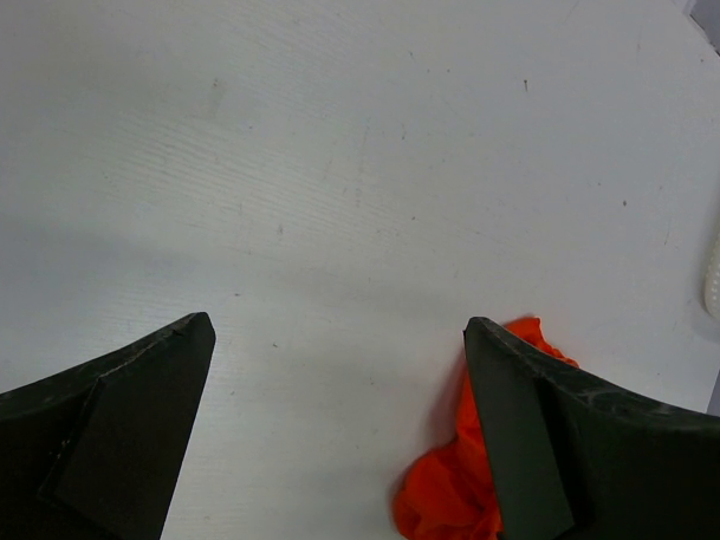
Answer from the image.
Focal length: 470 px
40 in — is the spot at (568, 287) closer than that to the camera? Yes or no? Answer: Yes.
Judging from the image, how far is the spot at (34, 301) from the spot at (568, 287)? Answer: Approx. 18.4 in.
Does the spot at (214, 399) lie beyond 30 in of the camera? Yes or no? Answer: No.
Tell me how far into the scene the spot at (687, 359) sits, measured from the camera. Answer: Approx. 26.4 in.
